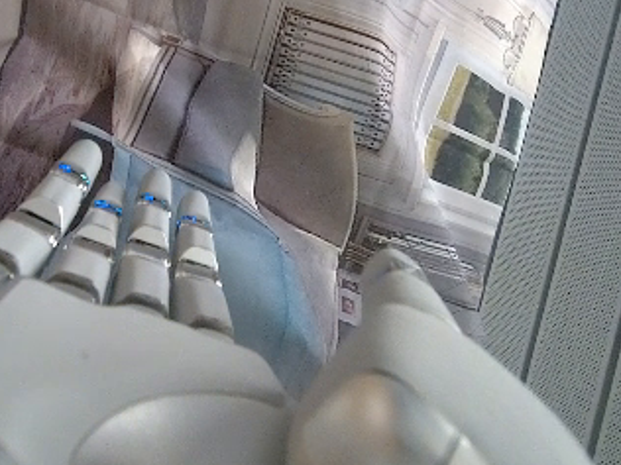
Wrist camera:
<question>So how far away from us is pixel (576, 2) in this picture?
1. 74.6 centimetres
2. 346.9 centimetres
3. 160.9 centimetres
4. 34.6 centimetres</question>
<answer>3</answer>
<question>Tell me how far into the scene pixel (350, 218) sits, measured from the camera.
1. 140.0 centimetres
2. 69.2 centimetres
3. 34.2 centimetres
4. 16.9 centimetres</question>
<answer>2</answer>
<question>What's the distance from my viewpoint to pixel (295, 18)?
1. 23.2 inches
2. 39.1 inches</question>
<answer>1</answer>
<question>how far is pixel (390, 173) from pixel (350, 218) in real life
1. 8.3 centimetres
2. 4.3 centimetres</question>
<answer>1</answer>
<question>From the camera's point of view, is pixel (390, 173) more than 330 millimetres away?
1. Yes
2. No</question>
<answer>1</answer>
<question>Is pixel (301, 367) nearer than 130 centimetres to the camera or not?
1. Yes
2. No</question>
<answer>1</answer>
